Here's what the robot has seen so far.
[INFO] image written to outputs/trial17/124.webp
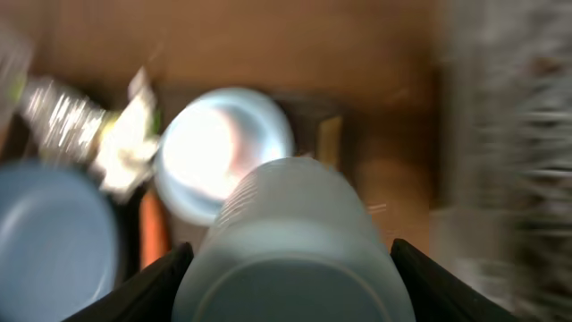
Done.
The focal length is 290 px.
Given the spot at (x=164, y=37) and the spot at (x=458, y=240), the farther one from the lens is the spot at (x=164, y=37).
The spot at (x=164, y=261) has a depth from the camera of 8 centimetres.
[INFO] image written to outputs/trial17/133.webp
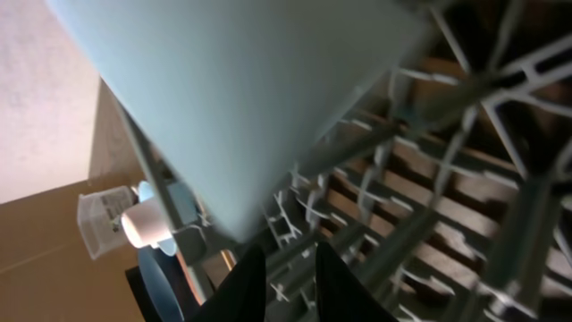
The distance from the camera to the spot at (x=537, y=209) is 11 centimetres.
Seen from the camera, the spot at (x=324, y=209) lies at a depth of 23 centimetres.
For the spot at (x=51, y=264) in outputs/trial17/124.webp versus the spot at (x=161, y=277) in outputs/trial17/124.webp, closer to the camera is the spot at (x=161, y=277) in outputs/trial17/124.webp.
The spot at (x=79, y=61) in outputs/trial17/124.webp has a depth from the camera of 38 centimetres.
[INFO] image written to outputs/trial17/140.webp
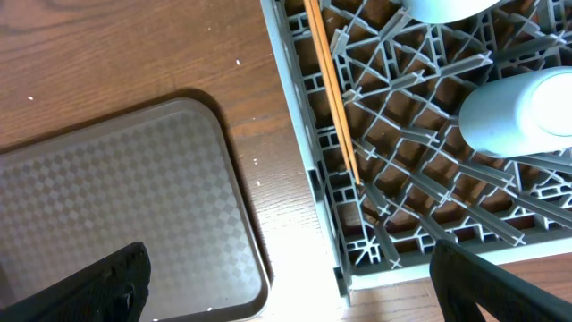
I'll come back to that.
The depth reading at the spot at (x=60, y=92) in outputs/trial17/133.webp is 61 centimetres.
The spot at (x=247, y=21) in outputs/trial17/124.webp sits 36 centimetres from the camera.
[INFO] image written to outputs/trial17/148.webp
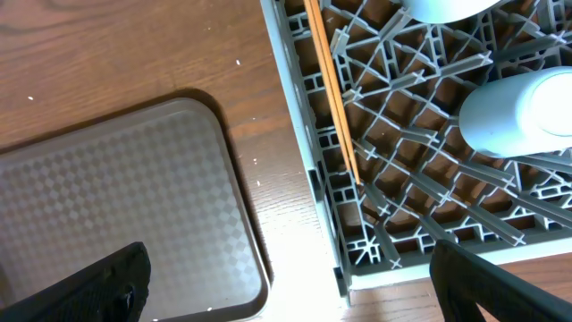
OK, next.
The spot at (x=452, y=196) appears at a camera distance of 34 centimetres.
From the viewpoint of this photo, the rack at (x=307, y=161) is 25 centimetres away.
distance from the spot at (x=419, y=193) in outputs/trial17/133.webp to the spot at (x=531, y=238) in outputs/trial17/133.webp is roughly 8 centimetres
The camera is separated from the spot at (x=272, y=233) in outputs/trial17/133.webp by 28 centimetres.
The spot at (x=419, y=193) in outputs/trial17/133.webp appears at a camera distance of 18 centimetres.
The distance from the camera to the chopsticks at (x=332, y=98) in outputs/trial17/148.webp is 32 centimetres.
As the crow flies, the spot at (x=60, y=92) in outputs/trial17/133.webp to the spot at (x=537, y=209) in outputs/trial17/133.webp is 78 centimetres.
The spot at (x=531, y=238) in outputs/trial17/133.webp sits 10 centimetres from the camera.
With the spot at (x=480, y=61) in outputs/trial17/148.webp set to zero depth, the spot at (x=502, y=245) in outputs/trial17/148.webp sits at 8 centimetres.
